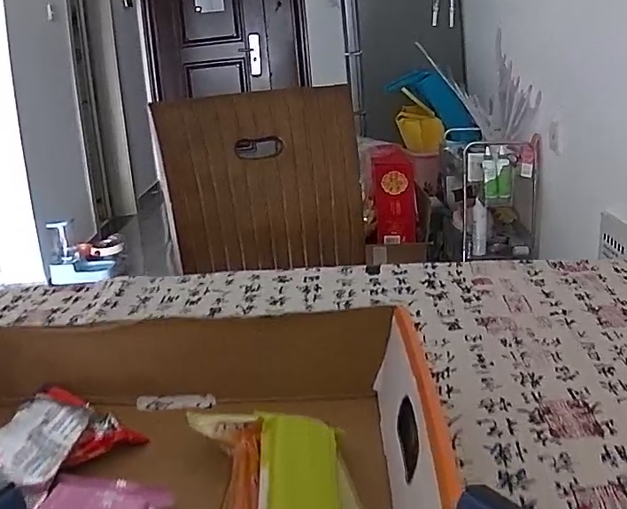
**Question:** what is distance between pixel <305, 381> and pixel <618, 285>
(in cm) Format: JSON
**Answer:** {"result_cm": 39.1}

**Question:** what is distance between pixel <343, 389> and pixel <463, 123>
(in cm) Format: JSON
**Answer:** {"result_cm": 236.7}

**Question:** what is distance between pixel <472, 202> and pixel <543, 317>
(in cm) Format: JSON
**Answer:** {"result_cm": 158.9}

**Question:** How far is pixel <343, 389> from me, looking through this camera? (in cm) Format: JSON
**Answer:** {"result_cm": 46.2}

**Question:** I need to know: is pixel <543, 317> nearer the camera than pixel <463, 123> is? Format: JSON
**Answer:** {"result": true}

